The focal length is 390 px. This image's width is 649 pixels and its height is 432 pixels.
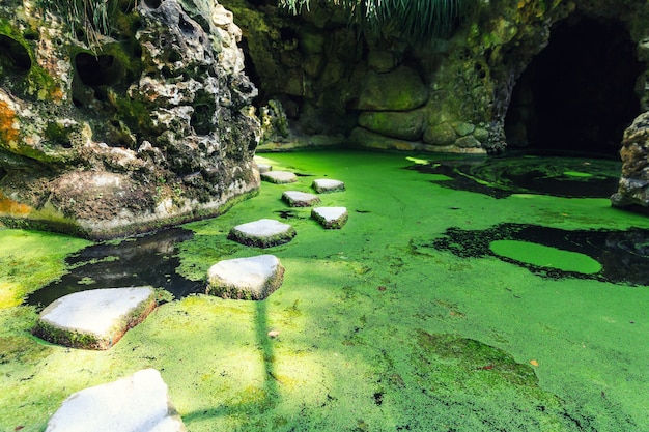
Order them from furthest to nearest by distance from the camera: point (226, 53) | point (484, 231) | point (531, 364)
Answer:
point (226, 53) > point (484, 231) > point (531, 364)

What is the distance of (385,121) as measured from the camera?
6.49m

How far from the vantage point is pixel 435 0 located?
541 centimetres

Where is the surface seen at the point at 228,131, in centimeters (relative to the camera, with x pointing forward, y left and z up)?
(277, 67, 60)

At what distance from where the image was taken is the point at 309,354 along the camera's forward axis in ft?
3.84

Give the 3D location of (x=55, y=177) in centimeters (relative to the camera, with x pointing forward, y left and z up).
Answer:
(207, 141, 20)

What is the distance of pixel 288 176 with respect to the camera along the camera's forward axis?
3.65 metres

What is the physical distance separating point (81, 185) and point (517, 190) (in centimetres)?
340

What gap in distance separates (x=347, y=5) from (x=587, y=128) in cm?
586

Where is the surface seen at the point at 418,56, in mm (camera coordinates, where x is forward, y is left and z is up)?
(6305, -1498, 2549)

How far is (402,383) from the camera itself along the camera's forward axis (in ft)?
3.48

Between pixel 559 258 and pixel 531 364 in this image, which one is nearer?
pixel 531 364

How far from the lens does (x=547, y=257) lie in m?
2.00

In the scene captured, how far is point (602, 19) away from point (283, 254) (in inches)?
260

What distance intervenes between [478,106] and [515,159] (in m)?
0.96

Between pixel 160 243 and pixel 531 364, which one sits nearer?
pixel 531 364

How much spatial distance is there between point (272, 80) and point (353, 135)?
1.66m

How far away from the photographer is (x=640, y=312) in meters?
1.46

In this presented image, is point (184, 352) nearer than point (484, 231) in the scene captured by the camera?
Yes

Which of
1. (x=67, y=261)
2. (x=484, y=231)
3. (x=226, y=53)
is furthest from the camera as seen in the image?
(x=226, y=53)

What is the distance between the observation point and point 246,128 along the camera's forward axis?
2.95 m

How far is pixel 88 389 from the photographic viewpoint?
3.05ft

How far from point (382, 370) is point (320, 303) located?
43 cm
